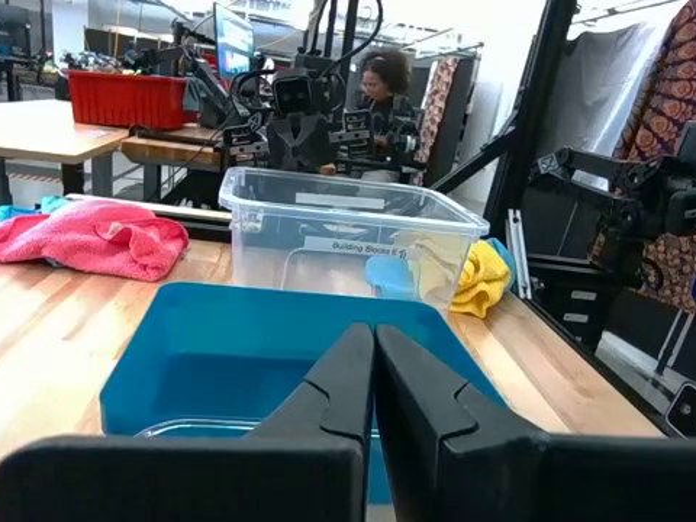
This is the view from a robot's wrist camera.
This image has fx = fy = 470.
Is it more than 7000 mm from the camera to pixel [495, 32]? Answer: No.
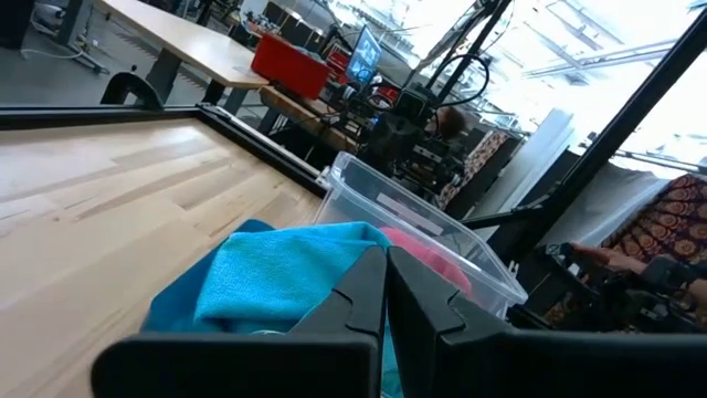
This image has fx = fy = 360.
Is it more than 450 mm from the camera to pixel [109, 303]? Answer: No.
